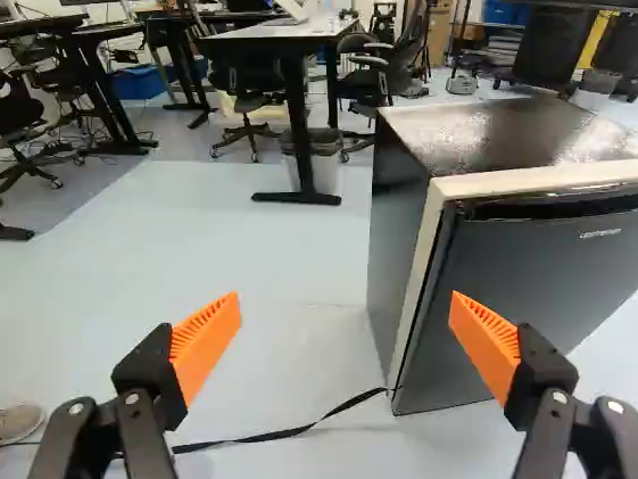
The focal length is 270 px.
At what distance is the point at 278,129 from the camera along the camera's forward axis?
8.465ft

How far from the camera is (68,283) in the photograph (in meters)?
1.396

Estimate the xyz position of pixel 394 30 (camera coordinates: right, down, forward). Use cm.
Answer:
(83.2, -231.9, 289.3)

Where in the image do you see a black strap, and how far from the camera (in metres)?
[280,435], 0.831 metres

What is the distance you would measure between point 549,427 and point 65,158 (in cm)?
337.3

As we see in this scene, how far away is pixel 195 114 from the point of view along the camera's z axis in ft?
10.652

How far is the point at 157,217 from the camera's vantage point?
68.58 inches

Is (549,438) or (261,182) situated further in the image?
(261,182)

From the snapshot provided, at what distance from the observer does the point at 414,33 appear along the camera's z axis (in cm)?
146.7

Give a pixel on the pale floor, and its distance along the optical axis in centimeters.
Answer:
(280, 296), 120.4 centimeters

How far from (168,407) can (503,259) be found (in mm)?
422

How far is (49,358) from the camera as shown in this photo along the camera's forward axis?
1.108 meters

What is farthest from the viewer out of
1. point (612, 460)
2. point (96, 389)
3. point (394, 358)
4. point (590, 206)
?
point (96, 389)

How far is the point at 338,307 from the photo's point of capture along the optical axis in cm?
113.2

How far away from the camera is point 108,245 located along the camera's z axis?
5.216 ft

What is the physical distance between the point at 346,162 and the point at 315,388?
1613 mm

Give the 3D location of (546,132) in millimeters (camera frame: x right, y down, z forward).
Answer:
(420, -198, 455)

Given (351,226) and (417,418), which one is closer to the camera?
(417,418)

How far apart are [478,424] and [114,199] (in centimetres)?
234.2
